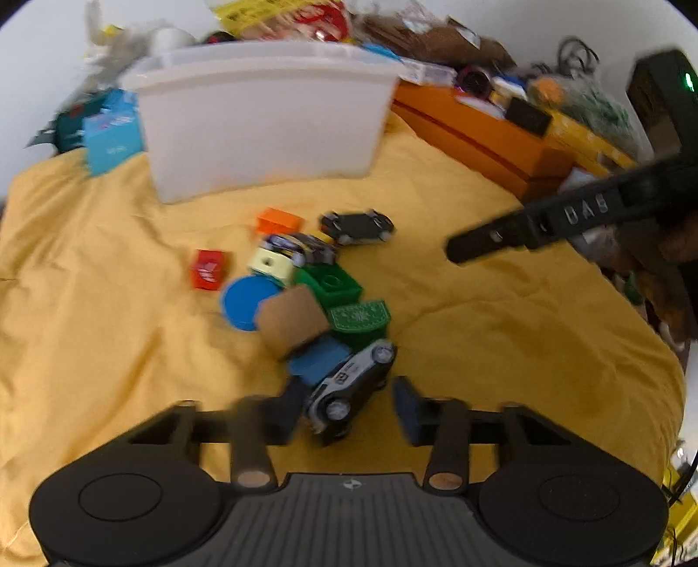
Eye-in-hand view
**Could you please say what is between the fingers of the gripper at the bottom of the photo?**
A small grey and black toy car appears to be between the gripper's fingers.

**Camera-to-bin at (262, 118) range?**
About 0.244 metres.

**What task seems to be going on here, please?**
It looks as though small items are being picked up from a pile on the table, perhaps to sort or tidy them.

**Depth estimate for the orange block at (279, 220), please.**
About 0.242 metres.

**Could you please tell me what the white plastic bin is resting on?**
The white plastic bin is resting on a yellow cloth.

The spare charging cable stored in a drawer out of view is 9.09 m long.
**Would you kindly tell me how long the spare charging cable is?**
The spare charging cable is 9.09 m long.

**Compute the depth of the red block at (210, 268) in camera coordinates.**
About 0.201 metres.

